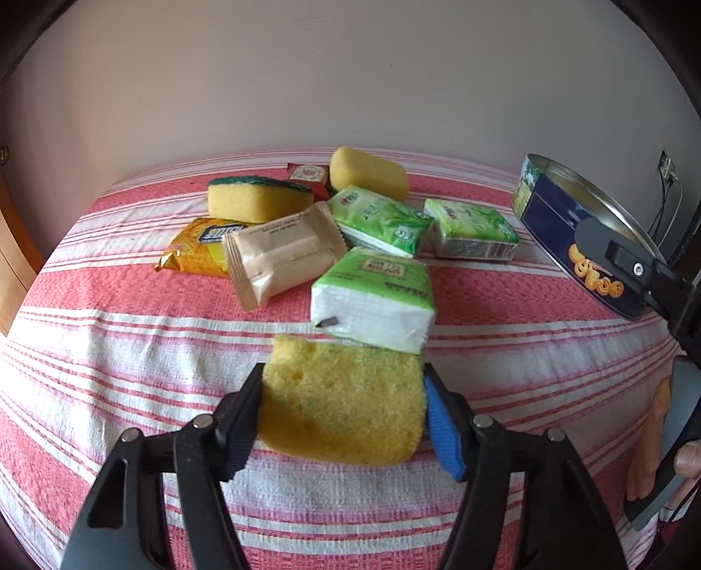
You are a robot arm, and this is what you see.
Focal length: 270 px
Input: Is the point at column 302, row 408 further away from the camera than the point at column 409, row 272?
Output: no
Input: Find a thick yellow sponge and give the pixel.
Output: column 368, row 173
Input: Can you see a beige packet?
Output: yes
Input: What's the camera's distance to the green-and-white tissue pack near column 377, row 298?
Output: 3.9 inches
